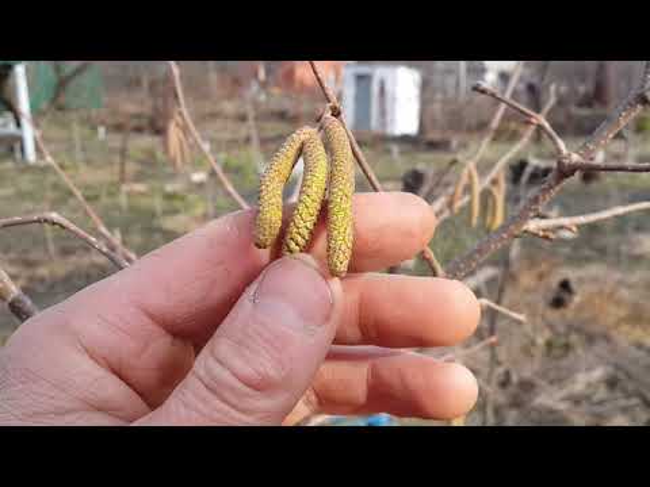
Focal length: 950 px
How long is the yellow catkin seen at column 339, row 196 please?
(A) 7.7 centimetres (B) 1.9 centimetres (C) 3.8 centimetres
C
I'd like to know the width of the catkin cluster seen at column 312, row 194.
2.2 centimetres
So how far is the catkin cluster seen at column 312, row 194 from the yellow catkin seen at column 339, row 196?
0.7 centimetres
